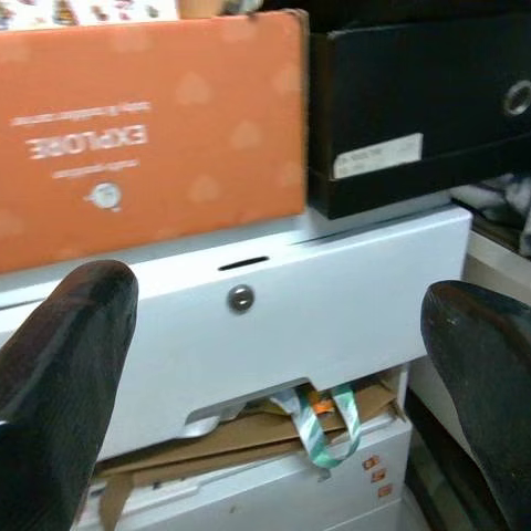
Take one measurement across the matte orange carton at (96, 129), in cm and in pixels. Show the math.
True size: about 13.1 cm
Endpoints: (89, 26), (105, 251)
Size in the image = sqrt((105 - 89)^2 + (251 - 26)^2) = 226 px
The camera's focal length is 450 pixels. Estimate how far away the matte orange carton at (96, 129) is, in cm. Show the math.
Depth = focal length * true size / size in the image = 450 * 13.1 / 226 = 26.1 cm
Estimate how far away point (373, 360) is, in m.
0.394
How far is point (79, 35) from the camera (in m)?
0.230
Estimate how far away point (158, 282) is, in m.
0.297
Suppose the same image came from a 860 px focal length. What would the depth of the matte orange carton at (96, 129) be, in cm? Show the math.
Depth = focal length * true size / size in the image = 860 * 13.1 / 226 = 49.8 cm
